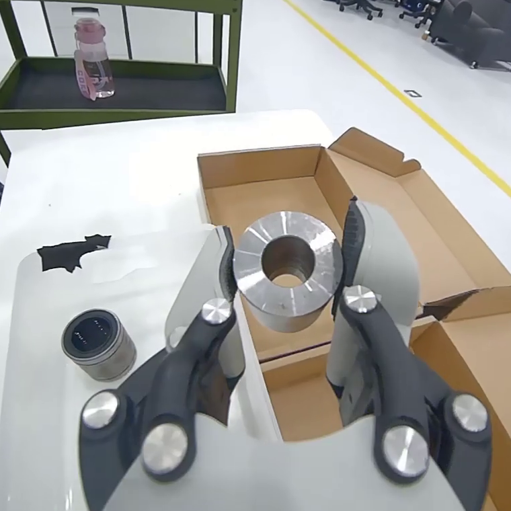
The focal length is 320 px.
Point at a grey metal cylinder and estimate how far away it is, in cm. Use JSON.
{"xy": [285, 242], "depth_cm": 12.0}
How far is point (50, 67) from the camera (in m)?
1.003
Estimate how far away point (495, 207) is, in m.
1.627
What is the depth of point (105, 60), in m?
0.936
